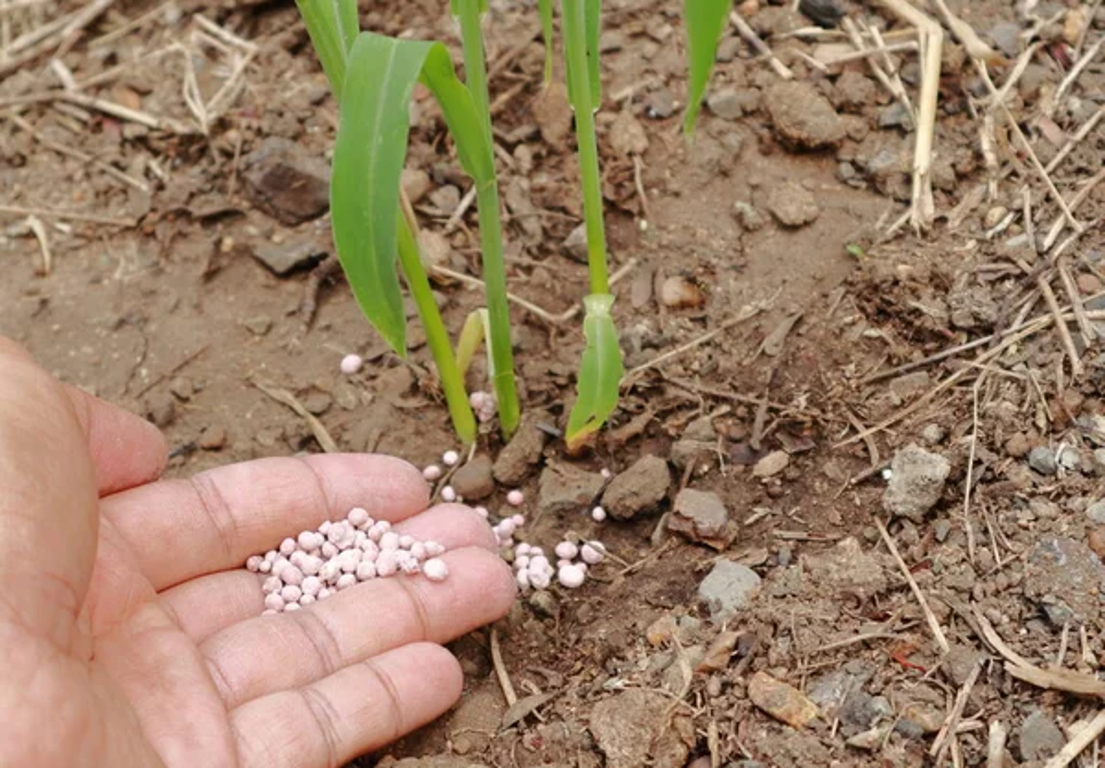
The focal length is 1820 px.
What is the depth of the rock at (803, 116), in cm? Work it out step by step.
Endpoints: (767, 117), (840, 117)
Actual span ≈ 1.9 cm
Span in the image = 840 − 767 = 73 px
Distance = focal length × actual span / span in the image = 1820 × 1.9 / 73 = 47.4 cm
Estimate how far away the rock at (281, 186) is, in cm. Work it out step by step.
Endpoints: (286, 138), (286, 225)
Actual span ≈ 2.3 cm
Span in the image = 225 − 138 = 87 px
Distance = focal length × actual span / span in the image = 1820 × 2.3 / 87 = 48.1 cm
